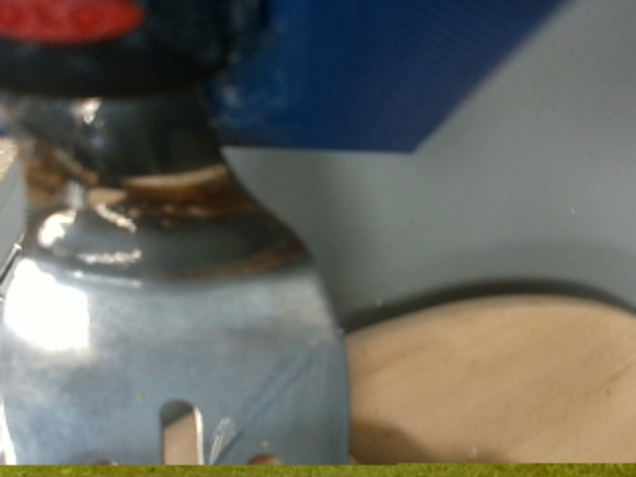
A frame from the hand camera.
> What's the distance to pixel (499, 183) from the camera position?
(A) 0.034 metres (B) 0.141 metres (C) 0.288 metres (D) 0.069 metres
(B)
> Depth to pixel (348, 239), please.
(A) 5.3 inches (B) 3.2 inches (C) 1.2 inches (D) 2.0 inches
(A)
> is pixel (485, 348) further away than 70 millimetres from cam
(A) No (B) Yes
(B)
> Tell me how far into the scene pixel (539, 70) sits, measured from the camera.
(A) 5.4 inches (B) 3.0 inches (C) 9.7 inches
(A)
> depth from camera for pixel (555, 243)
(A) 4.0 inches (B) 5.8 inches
(B)
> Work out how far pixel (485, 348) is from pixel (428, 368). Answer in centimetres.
1.3 centimetres
